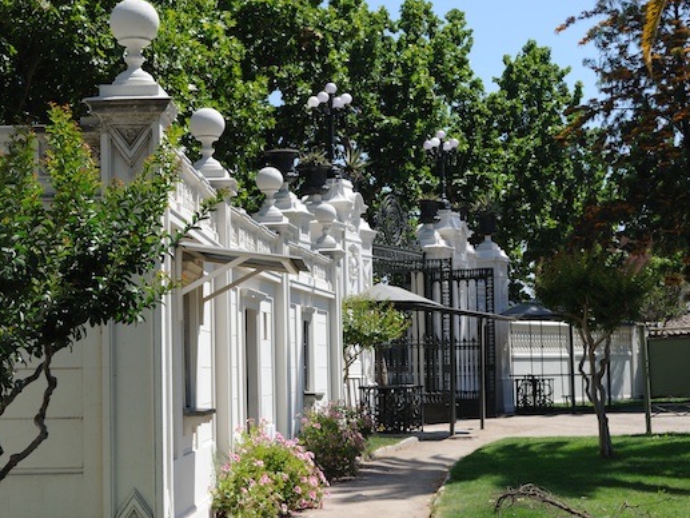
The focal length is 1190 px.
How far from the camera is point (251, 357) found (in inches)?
548

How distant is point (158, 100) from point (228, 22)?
729 inches

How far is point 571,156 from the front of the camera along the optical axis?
110ft

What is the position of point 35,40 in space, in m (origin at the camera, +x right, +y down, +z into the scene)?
(-5.79, -4.08, 22.18)

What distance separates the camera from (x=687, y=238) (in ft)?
88.4

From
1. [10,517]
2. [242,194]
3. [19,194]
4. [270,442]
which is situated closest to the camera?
[19,194]

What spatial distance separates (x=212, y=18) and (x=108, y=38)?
183 inches

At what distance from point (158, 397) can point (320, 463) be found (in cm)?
664

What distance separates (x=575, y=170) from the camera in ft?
109

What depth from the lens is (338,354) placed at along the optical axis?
62.2ft

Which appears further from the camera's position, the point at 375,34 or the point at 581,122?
the point at 375,34

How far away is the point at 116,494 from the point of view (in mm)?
8915

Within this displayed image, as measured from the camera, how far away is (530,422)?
2558 centimetres

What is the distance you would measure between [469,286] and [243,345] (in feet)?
53.9

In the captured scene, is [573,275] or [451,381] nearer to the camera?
[573,275]

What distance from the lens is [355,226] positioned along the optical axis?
76.6 feet

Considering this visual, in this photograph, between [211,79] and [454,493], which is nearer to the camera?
[454,493]

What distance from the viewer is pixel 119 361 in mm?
8994

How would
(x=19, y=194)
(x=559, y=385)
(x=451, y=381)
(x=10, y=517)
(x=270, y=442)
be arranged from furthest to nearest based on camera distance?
1. (x=559, y=385)
2. (x=451, y=381)
3. (x=270, y=442)
4. (x=10, y=517)
5. (x=19, y=194)

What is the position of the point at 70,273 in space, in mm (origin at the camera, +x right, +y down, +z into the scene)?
(-1475, 75, 6367)

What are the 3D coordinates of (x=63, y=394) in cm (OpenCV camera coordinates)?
(-217, 104, 913)

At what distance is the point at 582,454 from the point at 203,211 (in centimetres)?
1123

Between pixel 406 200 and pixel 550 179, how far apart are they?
5826 mm
